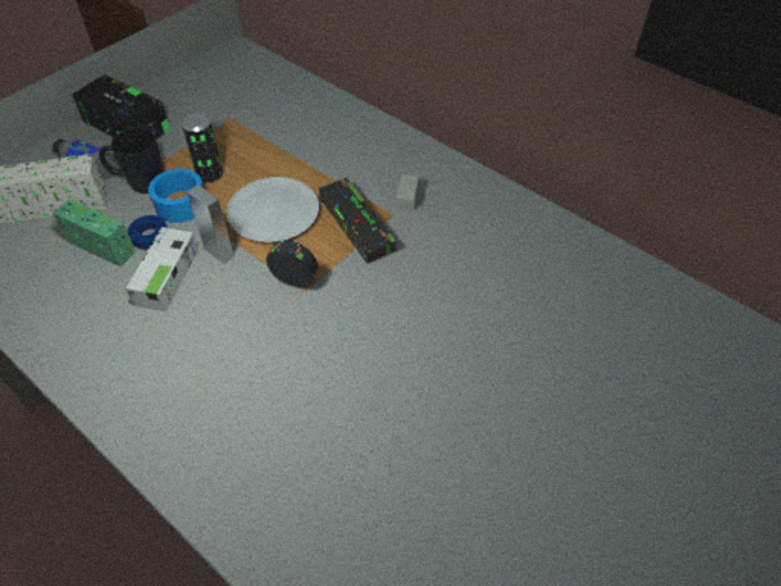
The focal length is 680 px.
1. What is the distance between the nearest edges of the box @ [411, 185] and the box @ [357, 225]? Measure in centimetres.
6 cm.
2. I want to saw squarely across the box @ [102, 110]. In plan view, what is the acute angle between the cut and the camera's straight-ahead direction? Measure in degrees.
33°.
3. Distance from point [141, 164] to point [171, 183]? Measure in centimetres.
7 cm.
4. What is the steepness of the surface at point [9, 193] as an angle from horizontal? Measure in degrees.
90°.
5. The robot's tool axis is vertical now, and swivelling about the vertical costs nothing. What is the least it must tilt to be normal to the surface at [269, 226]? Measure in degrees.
0°.
